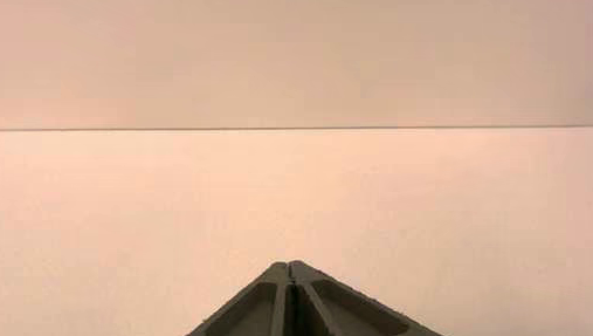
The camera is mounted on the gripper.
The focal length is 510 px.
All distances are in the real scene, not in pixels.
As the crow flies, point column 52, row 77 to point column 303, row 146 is 33 cm.
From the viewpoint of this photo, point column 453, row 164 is 69 cm away.
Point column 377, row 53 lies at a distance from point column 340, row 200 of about 19 cm.
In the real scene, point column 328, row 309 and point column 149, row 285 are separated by 44 cm, point to point.
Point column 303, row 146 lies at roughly 68 cm from the camera.
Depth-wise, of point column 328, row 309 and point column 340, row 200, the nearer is point column 328, row 309.
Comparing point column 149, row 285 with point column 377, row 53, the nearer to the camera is point column 149, row 285.
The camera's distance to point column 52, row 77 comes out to 60 cm.
